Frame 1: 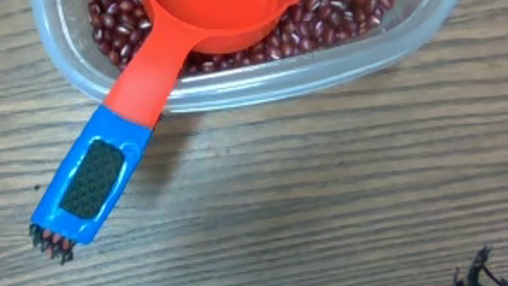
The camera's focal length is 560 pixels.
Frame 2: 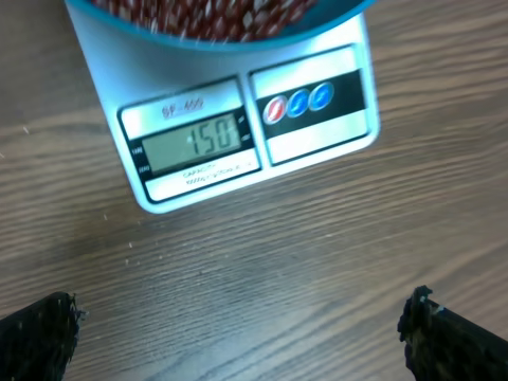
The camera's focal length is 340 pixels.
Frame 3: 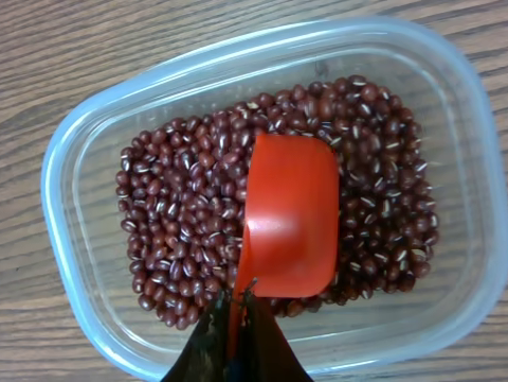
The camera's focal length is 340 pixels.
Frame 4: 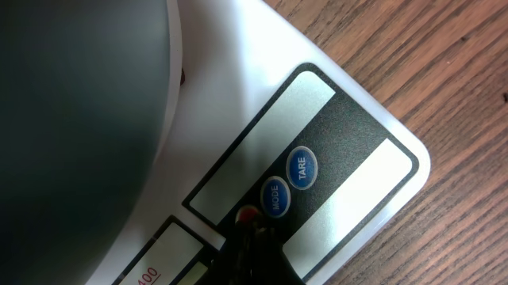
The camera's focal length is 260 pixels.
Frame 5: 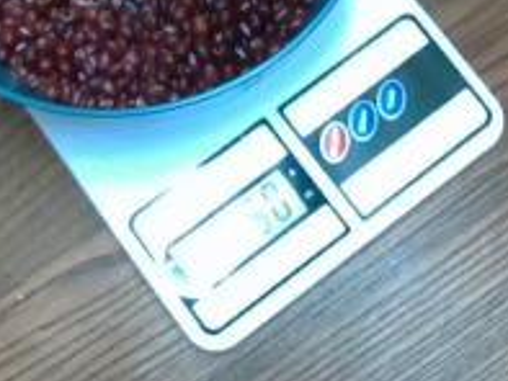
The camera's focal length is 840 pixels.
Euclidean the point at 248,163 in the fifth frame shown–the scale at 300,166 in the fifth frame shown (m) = 0.020
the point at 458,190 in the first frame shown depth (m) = 0.282
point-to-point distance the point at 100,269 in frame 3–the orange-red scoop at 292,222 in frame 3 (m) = 0.155
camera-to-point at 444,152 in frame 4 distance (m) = 0.102
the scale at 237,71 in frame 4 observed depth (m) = 0.088
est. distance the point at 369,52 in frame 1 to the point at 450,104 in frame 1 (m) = 0.090
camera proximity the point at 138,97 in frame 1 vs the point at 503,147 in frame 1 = point at 138,97 in frame 1
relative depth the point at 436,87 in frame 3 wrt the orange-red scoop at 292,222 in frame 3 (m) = 0.060
